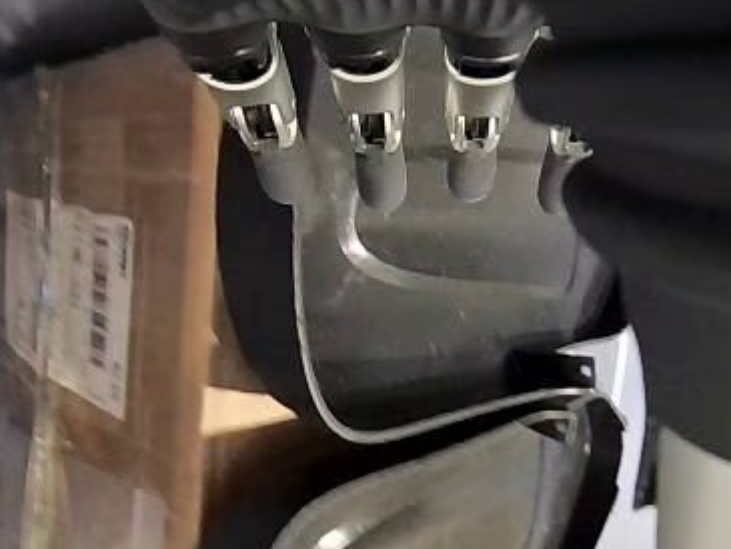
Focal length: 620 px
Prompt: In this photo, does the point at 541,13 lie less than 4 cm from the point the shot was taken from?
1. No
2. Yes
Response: 1

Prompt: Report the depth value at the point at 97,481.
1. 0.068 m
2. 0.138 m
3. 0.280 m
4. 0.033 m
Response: 3

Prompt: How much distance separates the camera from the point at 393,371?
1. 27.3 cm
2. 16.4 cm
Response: 1

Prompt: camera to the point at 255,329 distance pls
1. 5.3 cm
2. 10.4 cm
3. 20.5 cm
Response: 3

